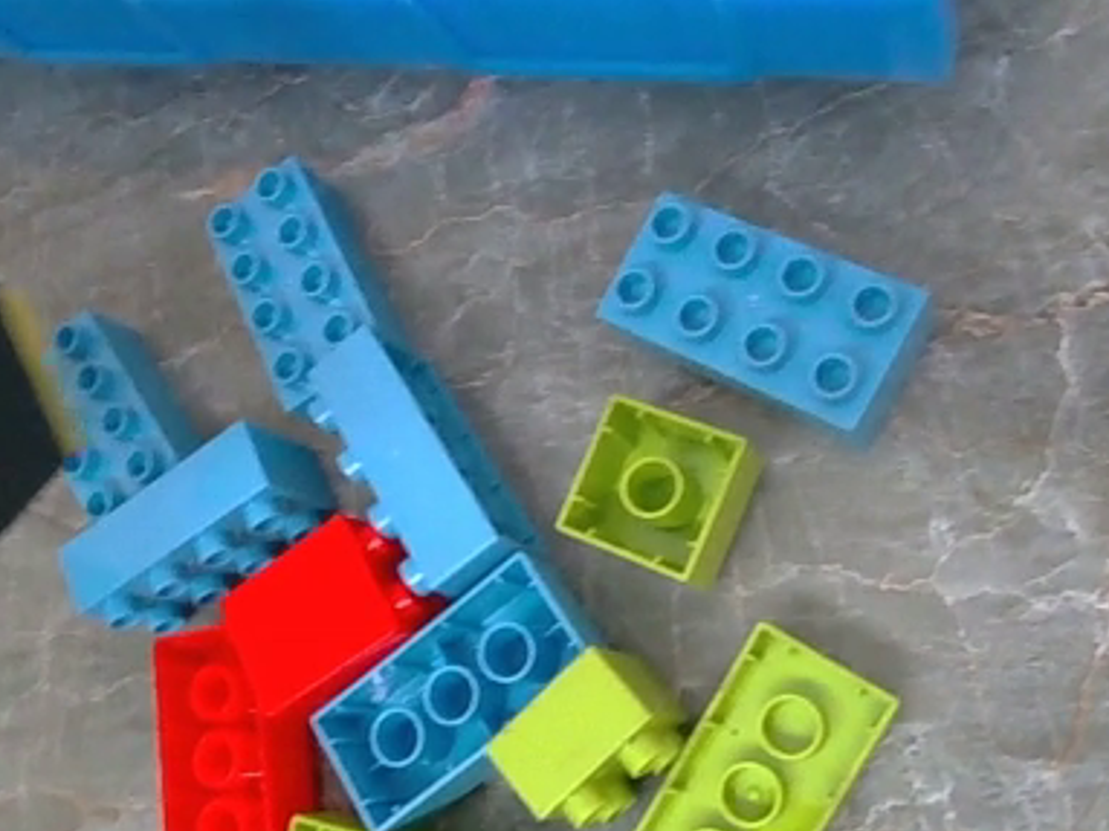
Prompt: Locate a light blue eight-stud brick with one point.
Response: (x=762, y=311)

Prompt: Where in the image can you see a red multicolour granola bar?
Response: There isn't a red multicolour granola bar in this view.

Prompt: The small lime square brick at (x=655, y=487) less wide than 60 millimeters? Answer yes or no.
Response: Yes

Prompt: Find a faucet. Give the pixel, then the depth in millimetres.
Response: This photo doesn't show any faucet.

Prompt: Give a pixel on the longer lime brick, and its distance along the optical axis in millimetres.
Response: (x=751, y=789), 234 millimeters

